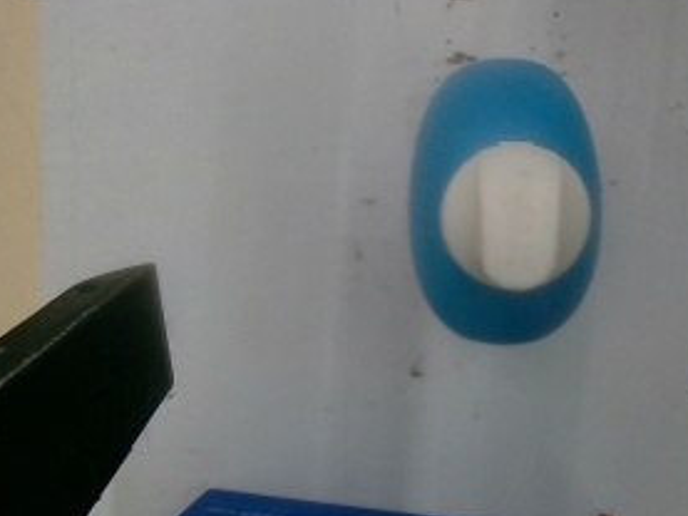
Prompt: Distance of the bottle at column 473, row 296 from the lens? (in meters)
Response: about 0.136m

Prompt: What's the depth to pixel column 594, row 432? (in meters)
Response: about 0.289m

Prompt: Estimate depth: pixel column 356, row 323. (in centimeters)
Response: about 31.6cm

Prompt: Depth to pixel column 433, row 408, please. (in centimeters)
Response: about 30.8cm

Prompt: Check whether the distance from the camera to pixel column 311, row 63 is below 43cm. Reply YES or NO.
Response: YES

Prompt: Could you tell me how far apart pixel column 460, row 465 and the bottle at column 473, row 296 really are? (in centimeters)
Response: about 20.5cm

